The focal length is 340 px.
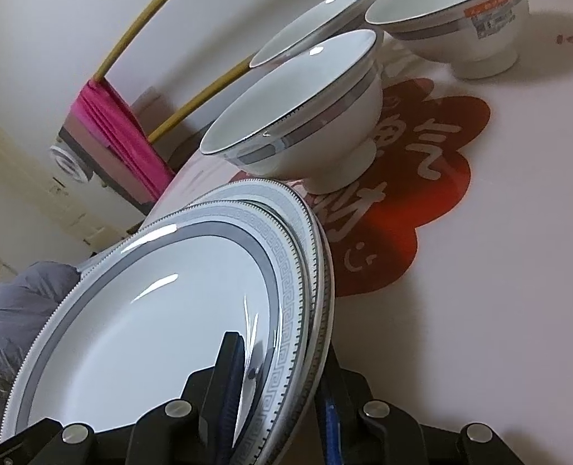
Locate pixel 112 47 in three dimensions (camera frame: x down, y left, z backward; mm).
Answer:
(-1081, 972, -1568)

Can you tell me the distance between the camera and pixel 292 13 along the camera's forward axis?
1.308m

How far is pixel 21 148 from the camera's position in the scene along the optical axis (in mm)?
2382

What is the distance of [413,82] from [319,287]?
186 millimetres

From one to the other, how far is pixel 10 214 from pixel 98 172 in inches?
66.37

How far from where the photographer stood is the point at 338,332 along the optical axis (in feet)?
0.429

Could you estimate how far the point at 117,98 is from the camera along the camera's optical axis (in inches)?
61.32

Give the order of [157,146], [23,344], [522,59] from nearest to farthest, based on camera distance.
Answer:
1. [522,59]
2. [23,344]
3. [157,146]

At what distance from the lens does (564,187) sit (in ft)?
0.329

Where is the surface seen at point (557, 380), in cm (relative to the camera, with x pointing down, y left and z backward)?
(4.0, -7.8, -6.8)

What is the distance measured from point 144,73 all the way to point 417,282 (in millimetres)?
2021

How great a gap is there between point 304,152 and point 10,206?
3722 millimetres

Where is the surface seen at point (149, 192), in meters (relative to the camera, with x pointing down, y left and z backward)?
(-0.235, 0.775, -1.839)

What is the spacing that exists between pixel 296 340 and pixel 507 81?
18.4 centimetres

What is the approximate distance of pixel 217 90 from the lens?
1356 millimetres

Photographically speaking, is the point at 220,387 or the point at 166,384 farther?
the point at 166,384

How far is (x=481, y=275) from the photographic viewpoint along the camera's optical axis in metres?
0.106

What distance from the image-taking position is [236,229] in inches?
6.07

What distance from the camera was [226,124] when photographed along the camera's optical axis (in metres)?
0.211

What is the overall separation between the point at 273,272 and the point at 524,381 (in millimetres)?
93

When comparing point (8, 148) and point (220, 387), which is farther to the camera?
point (8, 148)

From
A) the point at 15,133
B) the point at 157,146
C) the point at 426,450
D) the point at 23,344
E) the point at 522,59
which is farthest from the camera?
the point at 15,133

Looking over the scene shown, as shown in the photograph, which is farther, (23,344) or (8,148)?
(8,148)
